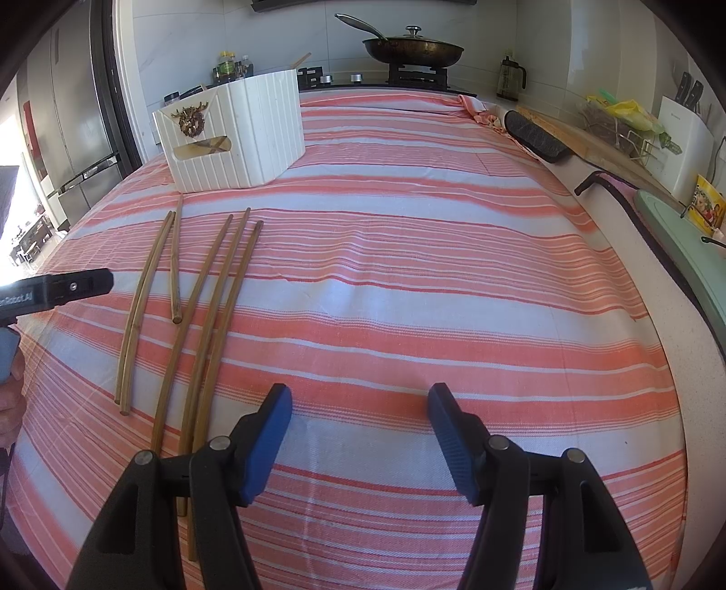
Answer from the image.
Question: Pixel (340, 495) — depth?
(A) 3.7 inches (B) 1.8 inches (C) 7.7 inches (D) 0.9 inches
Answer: A

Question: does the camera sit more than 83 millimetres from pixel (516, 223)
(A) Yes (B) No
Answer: A

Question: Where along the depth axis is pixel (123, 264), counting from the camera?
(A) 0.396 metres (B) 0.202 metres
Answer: B

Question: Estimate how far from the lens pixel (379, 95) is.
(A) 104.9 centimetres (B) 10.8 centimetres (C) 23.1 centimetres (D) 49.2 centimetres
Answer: D

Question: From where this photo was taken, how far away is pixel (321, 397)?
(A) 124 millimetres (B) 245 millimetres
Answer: A

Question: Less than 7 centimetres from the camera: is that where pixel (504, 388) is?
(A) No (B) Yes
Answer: A

